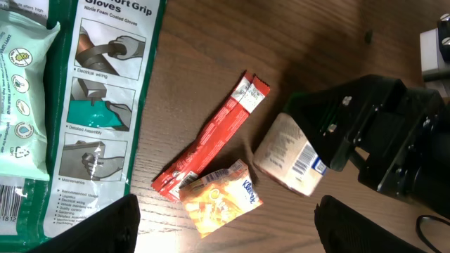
Suppose someone nudged the barcode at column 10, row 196 farther from the gripper. In the camera's view, would it shift right or left? left
If the items were listed from top to bottom as they appear in the image, would the pale green pack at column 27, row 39 come before the barcode? yes
If the robot must leave behind whichever item appears nearer the top of the photo, which of the barcode or the pale green pack does it take? the barcode
Would swinging the camera left bring the pale green pack closer to the middle of the image? yes
